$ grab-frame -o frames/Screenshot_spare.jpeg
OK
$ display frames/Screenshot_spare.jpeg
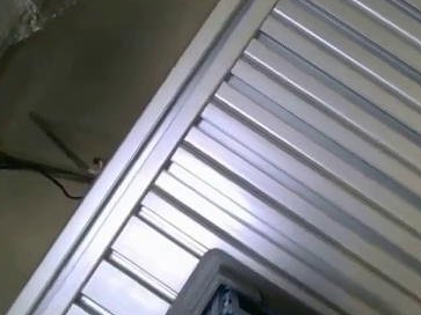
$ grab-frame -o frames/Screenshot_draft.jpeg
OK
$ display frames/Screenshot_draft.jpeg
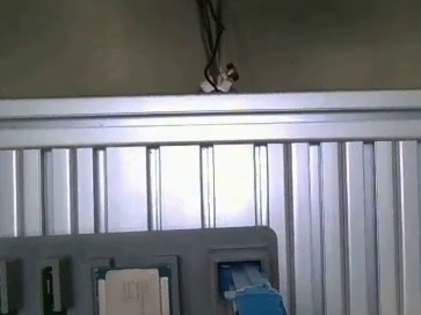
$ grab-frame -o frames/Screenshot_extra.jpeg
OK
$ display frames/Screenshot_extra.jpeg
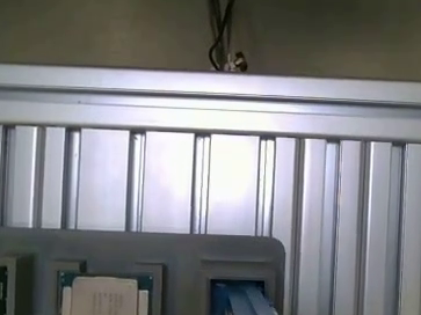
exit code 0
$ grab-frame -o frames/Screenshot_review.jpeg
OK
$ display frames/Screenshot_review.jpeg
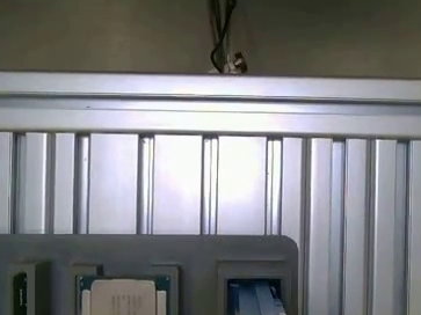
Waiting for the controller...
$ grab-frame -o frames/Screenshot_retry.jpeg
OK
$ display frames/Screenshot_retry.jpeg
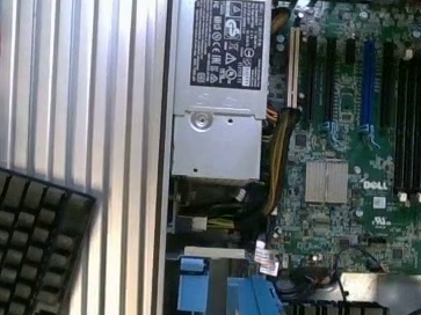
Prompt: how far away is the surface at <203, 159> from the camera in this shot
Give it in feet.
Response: About 1 ft

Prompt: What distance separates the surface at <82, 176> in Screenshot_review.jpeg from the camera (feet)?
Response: About 1 ft

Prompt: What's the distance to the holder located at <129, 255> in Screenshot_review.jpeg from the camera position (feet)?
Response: About 1 ft

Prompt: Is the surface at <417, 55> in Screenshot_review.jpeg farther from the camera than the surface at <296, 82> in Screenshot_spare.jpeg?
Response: Yes

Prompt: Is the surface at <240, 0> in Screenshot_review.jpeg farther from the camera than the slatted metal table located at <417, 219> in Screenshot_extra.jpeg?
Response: Yes

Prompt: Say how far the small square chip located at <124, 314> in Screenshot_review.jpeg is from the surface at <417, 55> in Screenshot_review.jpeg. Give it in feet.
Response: About 4 ft

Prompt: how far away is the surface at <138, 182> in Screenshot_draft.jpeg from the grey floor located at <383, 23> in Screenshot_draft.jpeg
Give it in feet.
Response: About 4 ft

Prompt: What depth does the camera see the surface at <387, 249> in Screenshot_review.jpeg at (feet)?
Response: About 1 ft

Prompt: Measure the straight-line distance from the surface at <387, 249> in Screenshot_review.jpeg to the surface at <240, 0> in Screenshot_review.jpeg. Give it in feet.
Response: About 3 ft

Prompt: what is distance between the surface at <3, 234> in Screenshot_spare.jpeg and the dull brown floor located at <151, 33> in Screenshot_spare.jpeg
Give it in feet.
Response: About 2 ft

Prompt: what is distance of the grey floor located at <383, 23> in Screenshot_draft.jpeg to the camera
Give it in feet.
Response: About 4 ft

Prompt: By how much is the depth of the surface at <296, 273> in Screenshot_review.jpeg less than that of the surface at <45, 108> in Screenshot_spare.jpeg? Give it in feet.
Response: 3 ft

